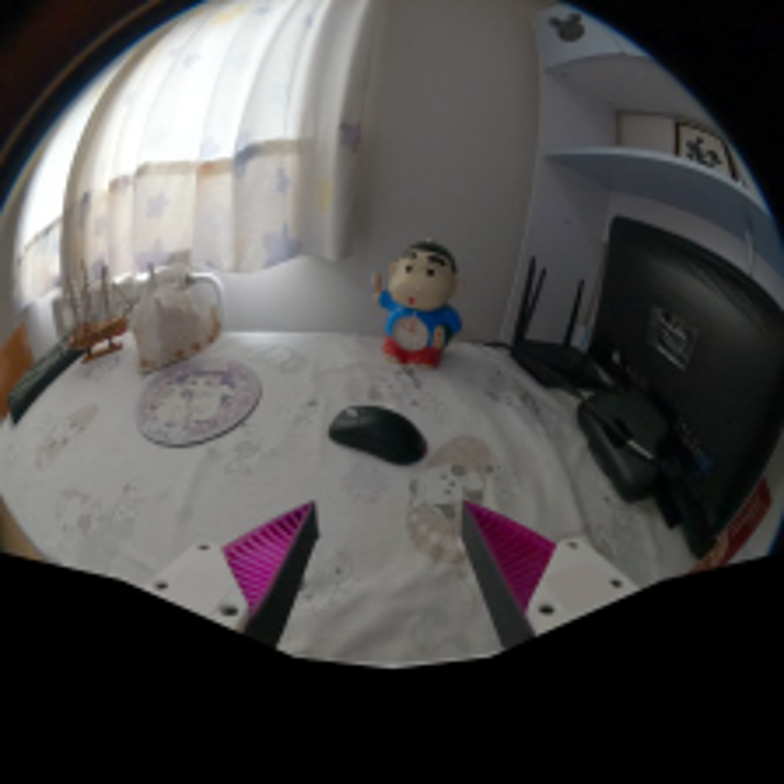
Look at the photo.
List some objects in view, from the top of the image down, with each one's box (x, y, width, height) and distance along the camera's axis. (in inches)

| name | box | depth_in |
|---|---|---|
| cartoon boy figurine | [374, 242, 88, 126] | 20.1 |
| round purple placemat | [136, 357, 126, 91] | 15.7 |
| black computer mouse | [329, 406, 98, 60] | 14.6 |

